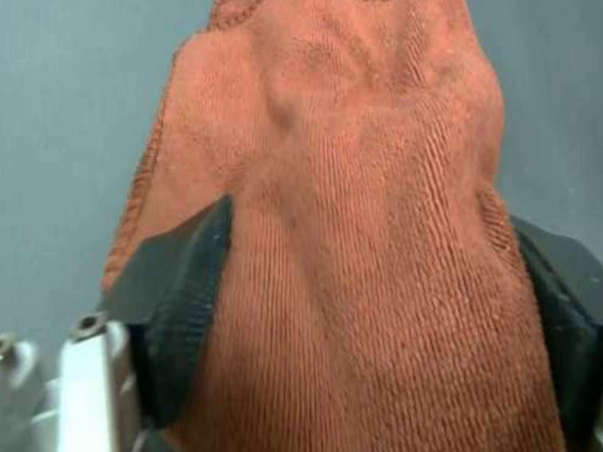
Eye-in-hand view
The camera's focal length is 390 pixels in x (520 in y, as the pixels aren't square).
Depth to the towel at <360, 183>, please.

0.116 m

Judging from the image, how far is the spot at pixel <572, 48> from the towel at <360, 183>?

0.167 m

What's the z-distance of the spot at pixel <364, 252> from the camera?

0.108 m

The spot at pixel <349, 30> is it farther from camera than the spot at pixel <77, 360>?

Yep

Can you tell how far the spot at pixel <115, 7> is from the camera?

0.209 m

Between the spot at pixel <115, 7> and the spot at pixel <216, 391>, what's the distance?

0.175 m

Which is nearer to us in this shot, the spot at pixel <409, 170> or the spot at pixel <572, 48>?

The spot at pixel <409, 170>

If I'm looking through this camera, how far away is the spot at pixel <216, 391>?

0.108 m

